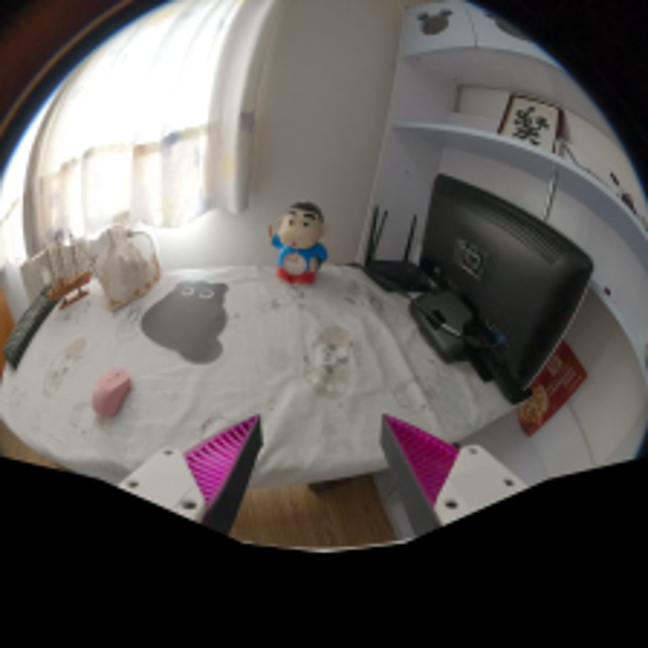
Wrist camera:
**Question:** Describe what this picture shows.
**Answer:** A two-jawed gripper faces a cloth-covered table holding a cartoon boy figure, a computer monitor, a router and a few small items, with a bright curtained window on the left and shelves on the right.

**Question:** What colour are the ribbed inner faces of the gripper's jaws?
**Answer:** They are bright magenta.

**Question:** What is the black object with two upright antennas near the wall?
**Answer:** It looks like a Wi-Fi router.

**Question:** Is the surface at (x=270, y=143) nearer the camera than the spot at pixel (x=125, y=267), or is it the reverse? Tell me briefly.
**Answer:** That's the spot at pixel (x=125, y=267).

